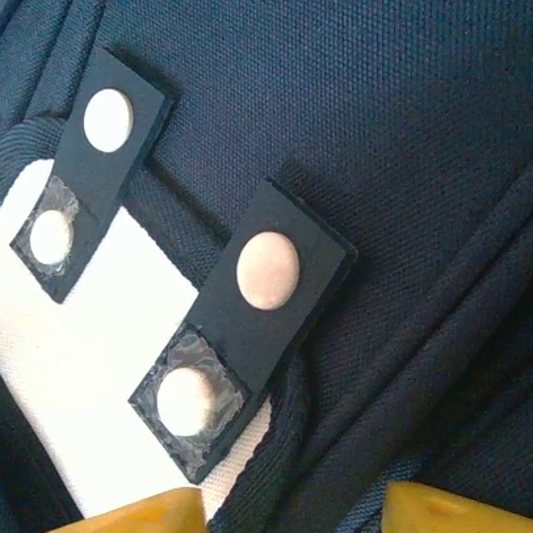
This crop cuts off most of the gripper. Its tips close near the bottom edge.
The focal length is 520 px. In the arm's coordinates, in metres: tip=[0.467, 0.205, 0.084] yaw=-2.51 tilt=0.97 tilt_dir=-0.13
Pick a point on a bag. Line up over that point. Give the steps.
Bag: pixel (499, 355)
Where the gripper would land: (315, 507)
Offset right in the image: about 0.030 m
Offset up in the image: about 0.026 m
Image right, in the arm's axes = (cos(yaw), sin(yaw)) = (cos(-2.51), sin(-2.51)) = (-0.807, -0.590)
Image up, in the arm's axes = (-sin(yaw), cos(yaw)) = (0.590, -0.807)
Move = offset right * image right + offset up * image up = 0.030 * (-0.807, -0.590) + 0.026 * (0.590, -0.807) = (-0.009, -0.039) m
New position = tip + move = (0.467, 0.205) + (-0.009, -0.039) = (0.458, 0.166) m
Length of the move = sqrt((-0.009)^2 + (-0.039)^2) = 0.040 m
Already lined up (within 0.02 m)? 0.040 >= 0.02, so no
